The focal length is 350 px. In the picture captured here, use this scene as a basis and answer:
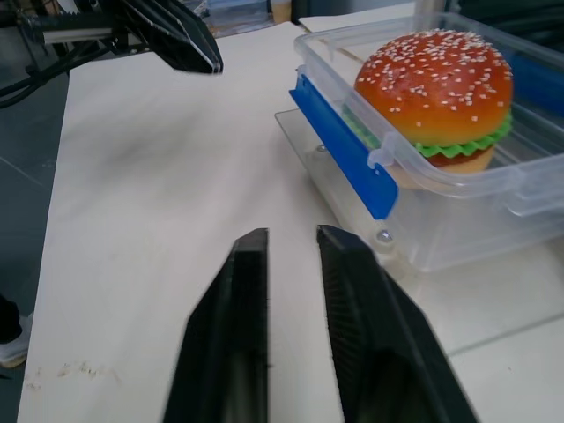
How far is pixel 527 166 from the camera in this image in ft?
0.466

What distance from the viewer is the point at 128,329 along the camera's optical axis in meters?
0.203

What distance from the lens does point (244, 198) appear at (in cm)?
27.9

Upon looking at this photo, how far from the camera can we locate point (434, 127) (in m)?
0.191

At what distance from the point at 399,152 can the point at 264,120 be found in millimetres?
235

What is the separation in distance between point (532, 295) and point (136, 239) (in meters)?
0.258

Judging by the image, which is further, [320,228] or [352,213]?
[352,213]

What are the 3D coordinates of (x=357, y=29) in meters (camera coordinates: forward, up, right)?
(0.270, 0.140, 0.062)

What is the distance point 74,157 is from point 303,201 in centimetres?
24.2

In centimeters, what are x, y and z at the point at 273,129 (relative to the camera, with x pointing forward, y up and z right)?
(35.6, 8.2, -0.4)

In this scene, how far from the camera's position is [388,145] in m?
0.163

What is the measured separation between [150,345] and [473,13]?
14.13 inches

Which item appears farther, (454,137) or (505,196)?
(454,137)

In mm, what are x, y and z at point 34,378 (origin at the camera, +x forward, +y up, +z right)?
(185, -91, -131)

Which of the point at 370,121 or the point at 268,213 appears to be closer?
the point at 370,121

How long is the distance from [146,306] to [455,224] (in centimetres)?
18.2

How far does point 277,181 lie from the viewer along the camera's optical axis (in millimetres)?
291

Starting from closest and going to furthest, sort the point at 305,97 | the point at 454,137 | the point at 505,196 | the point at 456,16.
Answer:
the point at 505,196, the point at 454,137, the point at 305,97, the point at 456,16

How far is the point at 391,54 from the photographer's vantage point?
213 millimetres

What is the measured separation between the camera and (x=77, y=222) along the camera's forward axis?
0.902 feet

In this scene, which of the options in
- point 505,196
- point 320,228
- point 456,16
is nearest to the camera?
point 320,228

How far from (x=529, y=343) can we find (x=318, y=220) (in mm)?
139

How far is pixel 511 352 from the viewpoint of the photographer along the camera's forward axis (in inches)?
6.84
